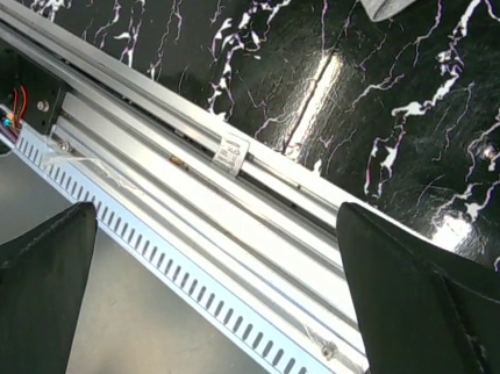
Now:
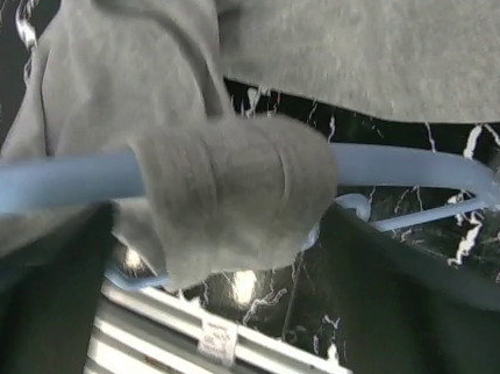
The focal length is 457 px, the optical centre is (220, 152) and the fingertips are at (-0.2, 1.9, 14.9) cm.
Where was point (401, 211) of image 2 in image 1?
[400, 60]
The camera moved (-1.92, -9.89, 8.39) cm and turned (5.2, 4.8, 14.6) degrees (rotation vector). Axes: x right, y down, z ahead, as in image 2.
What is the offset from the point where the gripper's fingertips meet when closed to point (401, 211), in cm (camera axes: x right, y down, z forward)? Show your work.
Same point in image 1: (400, 60)
Lens distortion: small
Without the rotation = (400, 60) rotated by (-5.2, -4.8, -14.6) degrees = (332, 68)
Shift in y = 68 - 211 = -143 px
Pixels from centre = 68 - 152 = -84 px
Depth = (focal length · move down - pixels from centre · move ahead) / shift = (457 · (-9.89) - (-84) · 8.39) / (-143) = (-4519.73 - (-704.76)) / (-143) = -3814.97 / (-143) = 26.7 cm
Right of the camera = (x - centre x) · depth / focal length = (401 - 220) · 26.7 / 457 = 10.6 cm
Down from the camera = (y - centre y) · depth / focal length = (211 - 152) · 26.7 / 457 = 3.4 cm
From the fingertips = (right, down, depth) - fingertips = (10.6, 3.4, 26.7) - (-0.2, 1.9, 14.9) = (10.8, 1.5, 11.8) cm
Between the fingers? no
